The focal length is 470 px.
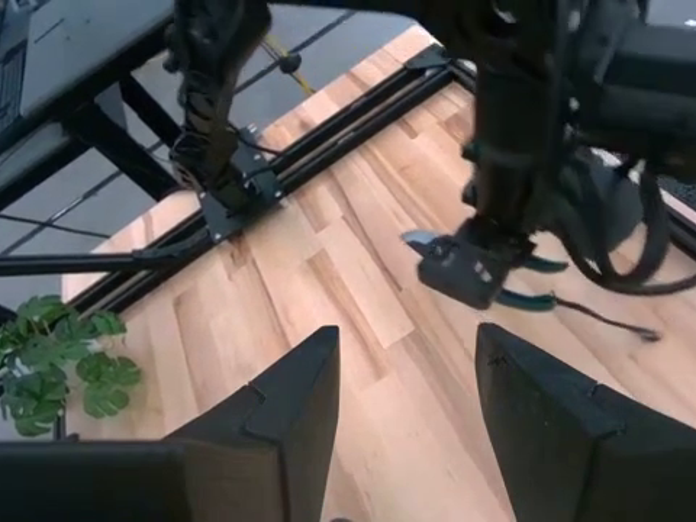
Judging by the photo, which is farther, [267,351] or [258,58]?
[258,58]

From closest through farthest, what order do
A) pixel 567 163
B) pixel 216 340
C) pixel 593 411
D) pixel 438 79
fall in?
1. pixel 593 411
2. pixel 567 163
3. pixel 216 340
4. pixel 438 79

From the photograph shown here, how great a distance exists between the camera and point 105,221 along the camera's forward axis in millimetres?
2453

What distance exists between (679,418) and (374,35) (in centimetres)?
240.7

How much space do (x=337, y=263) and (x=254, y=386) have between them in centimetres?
52.4

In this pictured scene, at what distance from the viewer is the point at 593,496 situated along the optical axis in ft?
0.195

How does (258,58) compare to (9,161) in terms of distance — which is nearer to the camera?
(9,161)

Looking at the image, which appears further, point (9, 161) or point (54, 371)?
point (9, 161)

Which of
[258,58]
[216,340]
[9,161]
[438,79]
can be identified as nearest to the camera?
[216,340]

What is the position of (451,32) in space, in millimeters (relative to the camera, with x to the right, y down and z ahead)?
(54, -118, 241)

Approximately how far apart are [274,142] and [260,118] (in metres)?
1.739

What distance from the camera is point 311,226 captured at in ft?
2.142

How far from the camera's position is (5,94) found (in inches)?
47.33

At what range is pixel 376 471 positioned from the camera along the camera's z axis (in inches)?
17.48

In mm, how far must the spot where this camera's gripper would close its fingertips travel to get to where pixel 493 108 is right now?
208

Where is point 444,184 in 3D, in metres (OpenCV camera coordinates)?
(0.123, -0.096, 0.593)

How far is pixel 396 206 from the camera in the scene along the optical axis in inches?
23.93

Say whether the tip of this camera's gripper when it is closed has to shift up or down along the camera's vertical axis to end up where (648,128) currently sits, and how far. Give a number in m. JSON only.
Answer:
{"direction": "up", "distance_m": 0.086}

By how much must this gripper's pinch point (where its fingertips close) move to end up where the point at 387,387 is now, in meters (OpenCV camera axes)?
(0.027, 0.112, 0.375)

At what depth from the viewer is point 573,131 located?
25.2cm

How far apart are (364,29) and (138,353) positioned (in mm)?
2277

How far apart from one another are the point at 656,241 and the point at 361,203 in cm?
41.6

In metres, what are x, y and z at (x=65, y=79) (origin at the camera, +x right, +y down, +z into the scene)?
(-0.553, -0.358, 0.942)

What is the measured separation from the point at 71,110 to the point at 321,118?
1.846 ft

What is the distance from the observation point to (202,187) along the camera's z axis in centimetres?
63.6

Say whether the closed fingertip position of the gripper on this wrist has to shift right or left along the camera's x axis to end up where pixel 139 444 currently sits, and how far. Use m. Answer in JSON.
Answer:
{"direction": "left", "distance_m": 0.031}

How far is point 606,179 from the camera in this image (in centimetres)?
29.5
